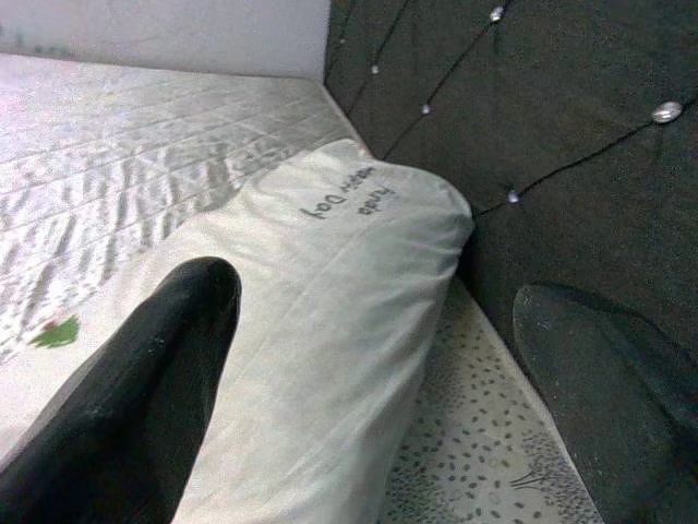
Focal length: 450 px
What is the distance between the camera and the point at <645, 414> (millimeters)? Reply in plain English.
The camera is separated from the point at <645, 414> by 63 mm.
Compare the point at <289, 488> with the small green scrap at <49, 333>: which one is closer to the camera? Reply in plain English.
From the camera's viewpoint, the closer of the point at <289, 488> and the small green scrap at <49, 333> is the point at <289, 488>.
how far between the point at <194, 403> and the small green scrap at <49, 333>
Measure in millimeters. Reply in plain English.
In the real scene, the point at <194, 403> and the small green scrap at <49, 333> are separated by 376 mm, point to point.
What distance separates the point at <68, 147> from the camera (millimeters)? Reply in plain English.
Relative to the camera, the point at <68, 147> sits at a depth of 833 mm.
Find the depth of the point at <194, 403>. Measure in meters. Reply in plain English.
Along the camera's viewing axis, the point at <194, 403> is 0.079 m out.
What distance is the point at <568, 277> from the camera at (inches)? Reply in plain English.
Seen from the camera, the point at <568, 277> lies at a depth of 19.4 in.
